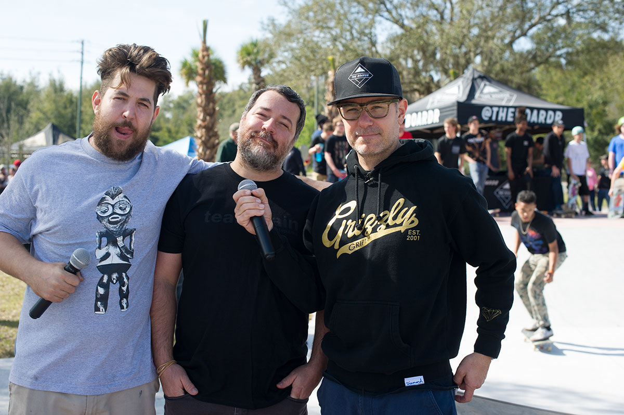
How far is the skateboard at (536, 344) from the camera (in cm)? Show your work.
Endpoints: (521, 332), (552, 346)
Physical size ≈ 37.3 cm
Apparent size = √((552 − 521)² + (346 − 332)²) = 34 px
Focal length ≈ 480 px
Depth = focal length × physical size ÷ apparent size = 480 × 37.3 ÷ 34 = 526.6 cm
